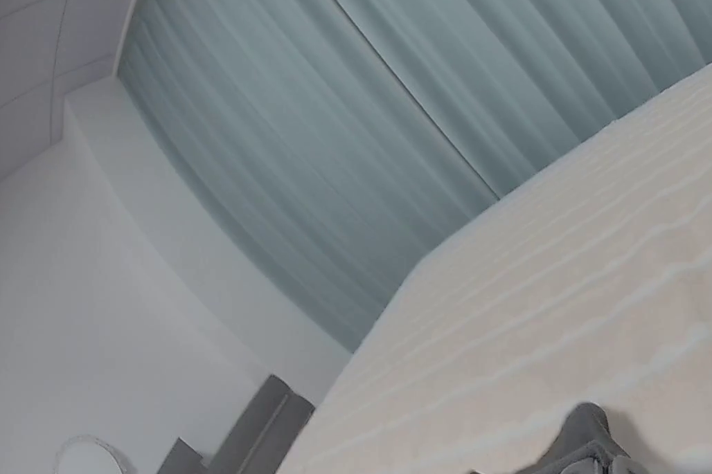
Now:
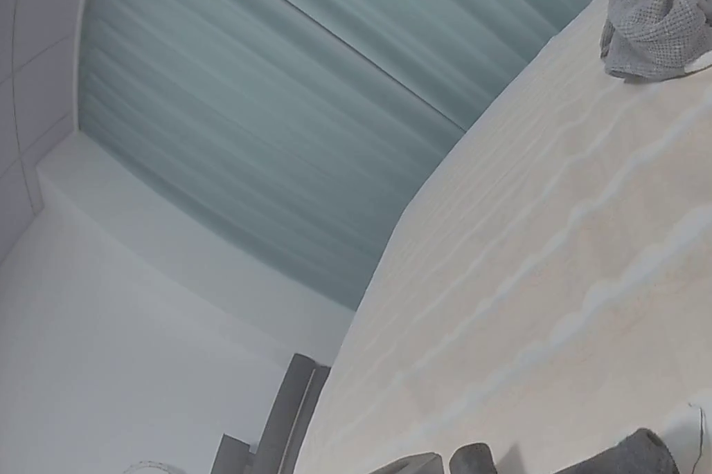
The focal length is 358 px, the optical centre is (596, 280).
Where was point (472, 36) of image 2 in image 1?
[527, 101]
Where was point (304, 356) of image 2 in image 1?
[279, 380]
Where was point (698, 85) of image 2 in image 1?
out of view
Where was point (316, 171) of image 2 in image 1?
[339, 197]
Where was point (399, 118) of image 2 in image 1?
[436, 166]
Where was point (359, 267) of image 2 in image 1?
[359, 303]
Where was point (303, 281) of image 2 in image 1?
[298, 302]
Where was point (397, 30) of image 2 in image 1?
[454, 78]
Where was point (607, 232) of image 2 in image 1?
out of view
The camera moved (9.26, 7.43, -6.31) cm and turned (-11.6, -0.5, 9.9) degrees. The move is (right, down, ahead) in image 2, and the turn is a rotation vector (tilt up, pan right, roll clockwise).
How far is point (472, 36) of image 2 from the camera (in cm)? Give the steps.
Same point in image 1: (527, 101)
Lens distortion: too large to triangulate
Estimated depth ~ 116.6 cm
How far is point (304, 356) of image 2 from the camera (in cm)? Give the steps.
Same point in image 1: (279, 380)
Lens distortion: too large to triangulate
Estimated depth ~ 185.2 cm
